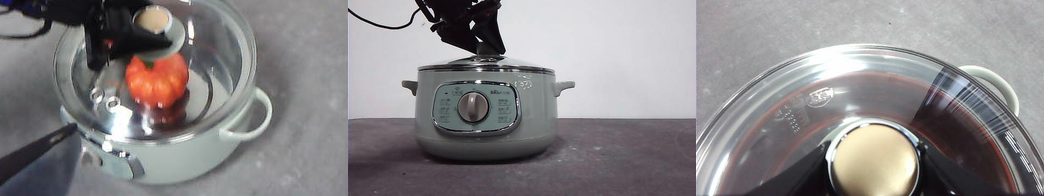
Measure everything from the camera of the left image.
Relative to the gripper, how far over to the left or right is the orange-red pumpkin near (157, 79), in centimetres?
7.4 cm to the left

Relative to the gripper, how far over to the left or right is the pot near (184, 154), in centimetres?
3.6 cm to the left

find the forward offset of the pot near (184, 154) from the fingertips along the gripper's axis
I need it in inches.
about 9.6 in

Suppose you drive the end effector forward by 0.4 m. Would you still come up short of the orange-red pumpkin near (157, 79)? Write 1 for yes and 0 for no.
0

